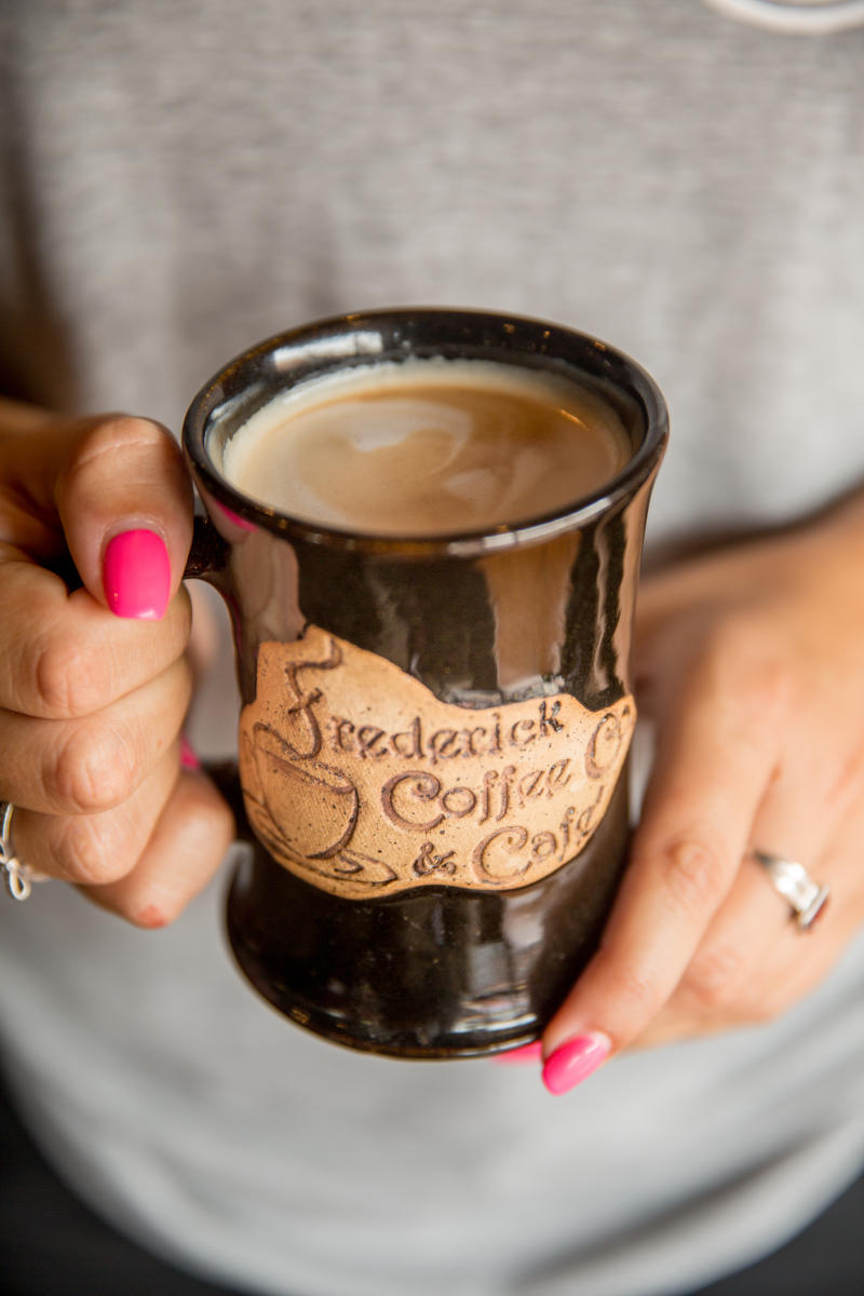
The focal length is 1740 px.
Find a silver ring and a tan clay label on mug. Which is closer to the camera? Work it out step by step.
Silver ring: at (794, 887), depth ≈ 37.5 cm
Tan clay label on mug: at (419, 773), depth ≈ 29.4 cm
Compare the depths: 29.4 < 37.5
Answer: tan clay label on mug
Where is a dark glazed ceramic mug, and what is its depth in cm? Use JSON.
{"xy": [428, 713], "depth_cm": 29.0}
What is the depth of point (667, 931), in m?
0.343
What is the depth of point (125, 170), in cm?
43.6
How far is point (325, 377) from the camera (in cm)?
32.9
